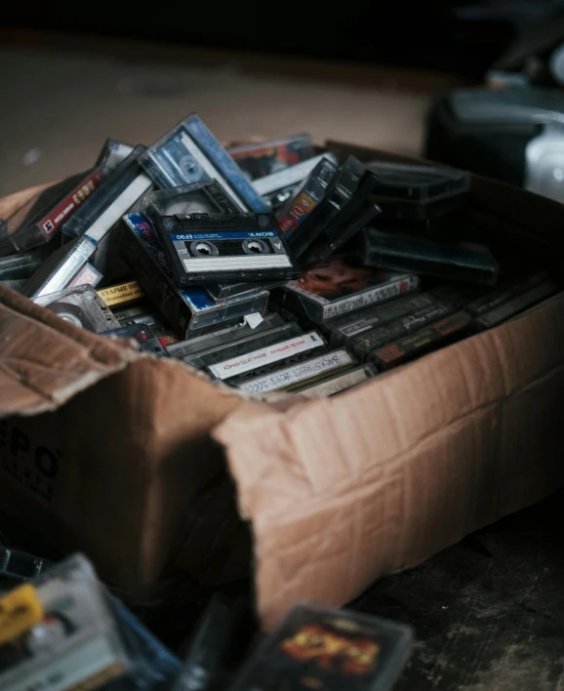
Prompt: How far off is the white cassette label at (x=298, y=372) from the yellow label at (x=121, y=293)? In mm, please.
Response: My estimate is 167 mm.

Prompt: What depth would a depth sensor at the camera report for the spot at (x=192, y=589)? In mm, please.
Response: The camera is 900 mm from the spot at (x=192, y=589).

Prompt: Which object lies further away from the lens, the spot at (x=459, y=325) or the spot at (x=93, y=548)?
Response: The spot at (x=459, y=325) lies farther out.

